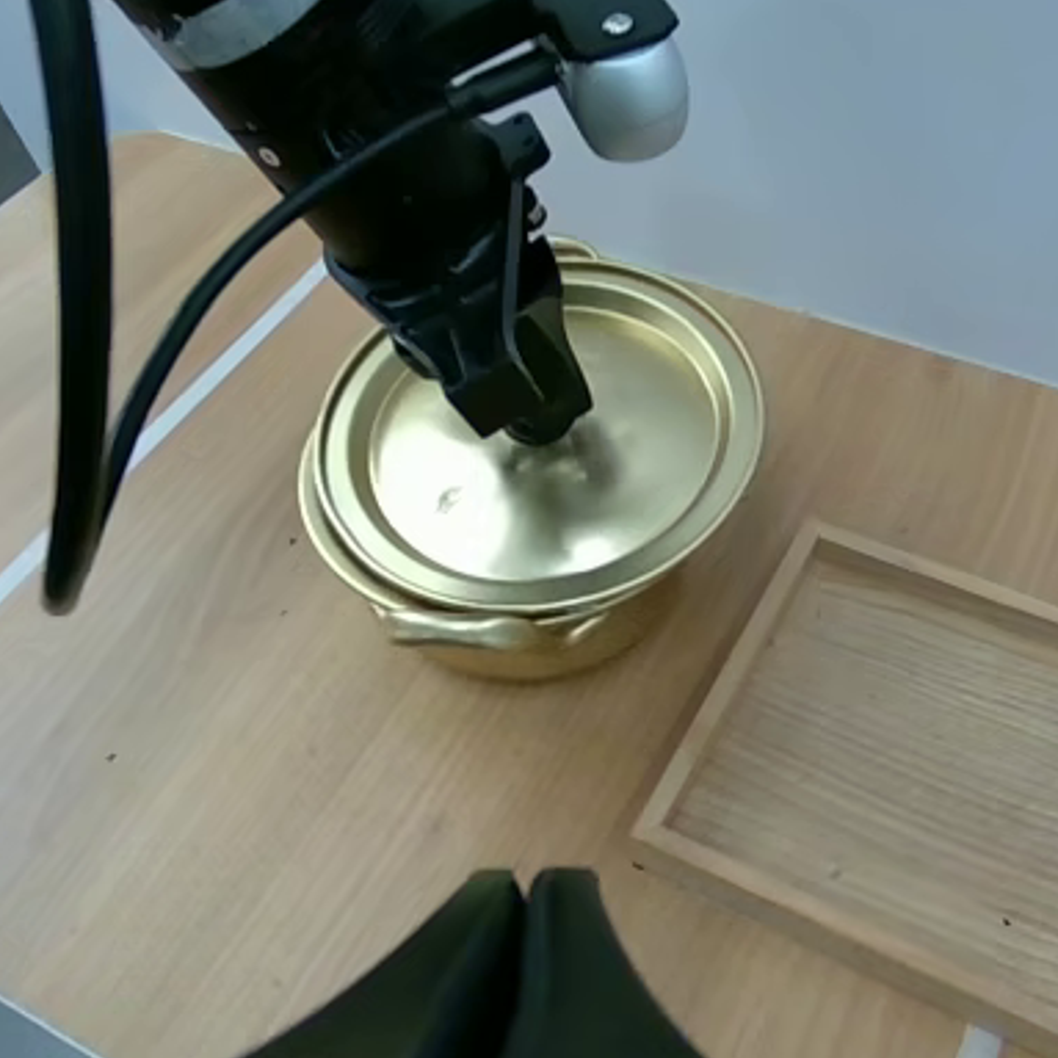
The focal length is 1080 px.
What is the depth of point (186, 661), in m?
0.451
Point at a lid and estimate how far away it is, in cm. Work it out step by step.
Pixel: (468, 520)
Endpoints: (335, 527), (753, 367)
Span in pixels = sqrt((753 - 335)^2 + (527 - 367)^2) = 448 px
Physical span ≈ 16.9 cm
Depth = focal length * physical span / span in pixels = 1080 * 16.9 / 448 = 40.7 cm
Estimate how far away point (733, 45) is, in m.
0.463
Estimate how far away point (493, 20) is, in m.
0.265
